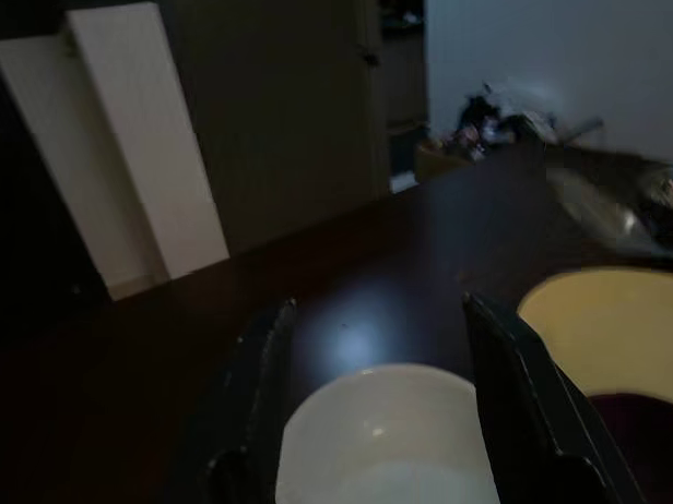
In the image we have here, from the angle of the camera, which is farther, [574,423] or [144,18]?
[144,18]

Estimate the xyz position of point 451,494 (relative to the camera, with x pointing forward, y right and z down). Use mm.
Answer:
(277, 72, 152)

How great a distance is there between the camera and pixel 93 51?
26.35 inches

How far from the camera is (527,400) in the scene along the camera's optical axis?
0.236 ft

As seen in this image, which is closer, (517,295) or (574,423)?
(574,423)

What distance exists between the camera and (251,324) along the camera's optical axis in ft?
0.31

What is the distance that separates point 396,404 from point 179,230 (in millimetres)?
649

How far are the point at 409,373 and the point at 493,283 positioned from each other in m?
0.21

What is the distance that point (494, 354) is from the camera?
87 millimetres

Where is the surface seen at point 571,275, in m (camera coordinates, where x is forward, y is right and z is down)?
(0.453, 0.241, 0.024)

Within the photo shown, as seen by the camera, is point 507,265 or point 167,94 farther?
point 167,94

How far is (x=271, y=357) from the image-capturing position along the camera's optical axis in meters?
0.09

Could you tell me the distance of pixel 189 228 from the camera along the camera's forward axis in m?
0.86

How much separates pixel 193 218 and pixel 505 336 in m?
0.84

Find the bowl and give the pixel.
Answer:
(386, 447)

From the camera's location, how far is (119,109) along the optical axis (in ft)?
2.36

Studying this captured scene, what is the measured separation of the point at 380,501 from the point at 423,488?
0.03 metres

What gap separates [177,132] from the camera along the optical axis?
0.79m
